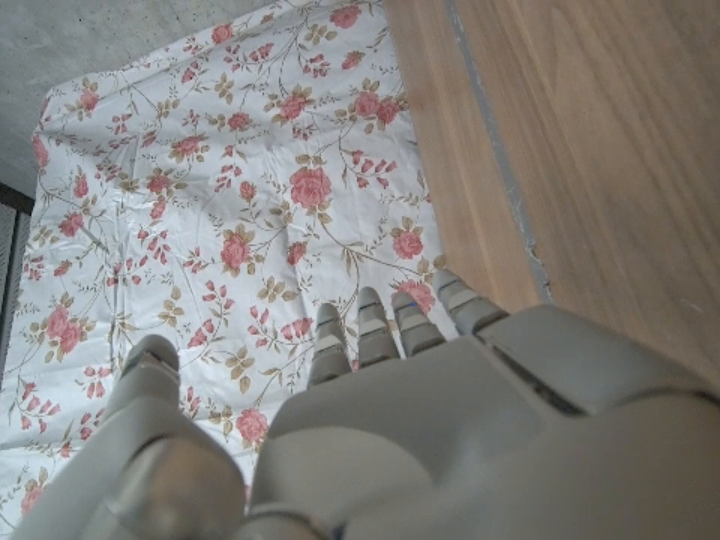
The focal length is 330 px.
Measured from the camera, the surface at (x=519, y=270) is 11 inches away.
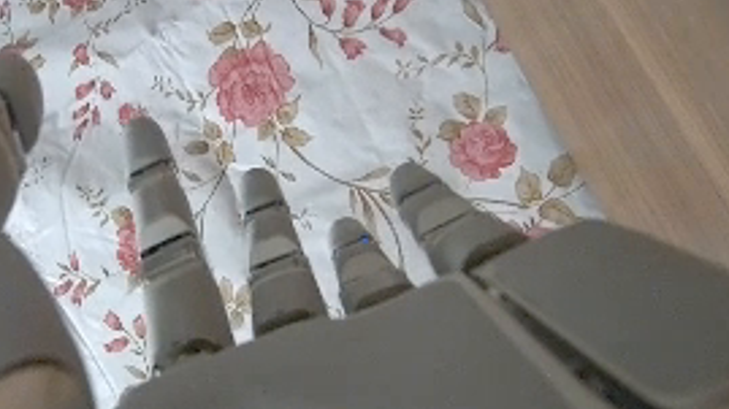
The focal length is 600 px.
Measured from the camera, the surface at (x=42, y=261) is 22 inches away.
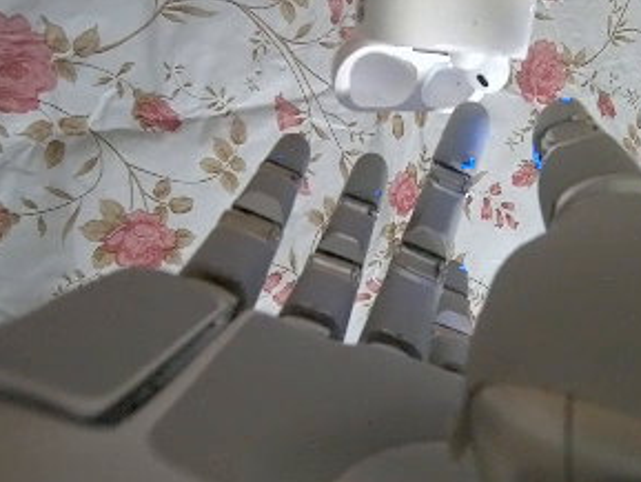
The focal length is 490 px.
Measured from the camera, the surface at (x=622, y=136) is 26 inches away.
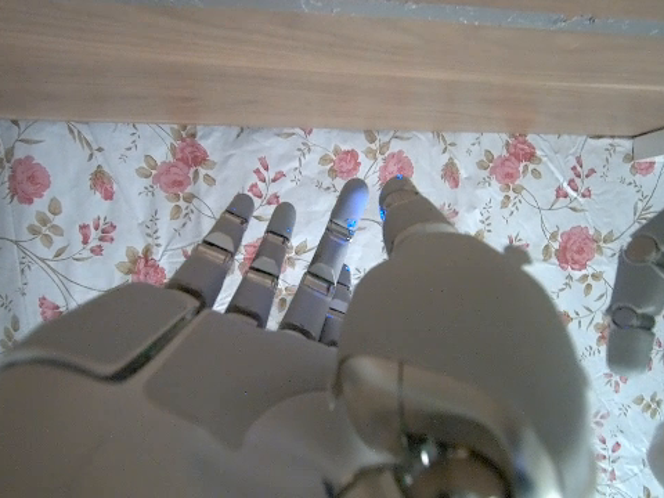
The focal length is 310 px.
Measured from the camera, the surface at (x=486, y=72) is 14 inches away.
